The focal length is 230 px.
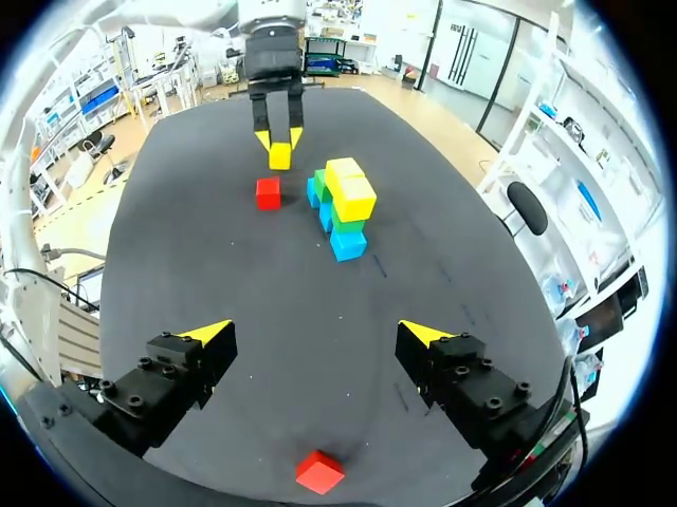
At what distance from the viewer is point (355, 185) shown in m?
0.200

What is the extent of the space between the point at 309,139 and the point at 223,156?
0.539 feet

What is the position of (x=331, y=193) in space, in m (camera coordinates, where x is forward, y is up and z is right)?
(0.227, 0.055, 0.007)

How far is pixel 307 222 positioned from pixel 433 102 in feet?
11.507

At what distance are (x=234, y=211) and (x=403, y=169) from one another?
29.4cm

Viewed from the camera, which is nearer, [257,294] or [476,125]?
[257,294]

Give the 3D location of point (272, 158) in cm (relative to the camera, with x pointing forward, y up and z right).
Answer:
(30.8, 13.0, -7.8)

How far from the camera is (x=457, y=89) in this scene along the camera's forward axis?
7.823ft

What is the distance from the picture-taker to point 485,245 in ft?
0.966

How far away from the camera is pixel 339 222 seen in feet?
0.744

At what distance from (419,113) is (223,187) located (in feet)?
8.923

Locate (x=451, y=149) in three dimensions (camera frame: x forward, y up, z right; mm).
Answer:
(1782, 950, 1232)

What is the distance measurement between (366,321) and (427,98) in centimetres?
370.6

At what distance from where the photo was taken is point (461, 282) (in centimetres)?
25.4

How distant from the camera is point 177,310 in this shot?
0.662 feet

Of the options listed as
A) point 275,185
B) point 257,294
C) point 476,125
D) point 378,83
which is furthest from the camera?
point 378,83

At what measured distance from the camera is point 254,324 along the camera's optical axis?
0.678 ft

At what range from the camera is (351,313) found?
224 mm

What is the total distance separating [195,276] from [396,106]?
2.792 meters

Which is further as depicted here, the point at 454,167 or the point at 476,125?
the point at 476,125

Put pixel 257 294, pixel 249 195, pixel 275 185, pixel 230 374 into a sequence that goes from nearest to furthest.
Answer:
pixel 230 374 < pixel 257 294 < pixel 275 185 < pixel 249 195

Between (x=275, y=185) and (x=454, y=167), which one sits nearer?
(x=275, y=185)

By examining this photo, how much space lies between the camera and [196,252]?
243mm
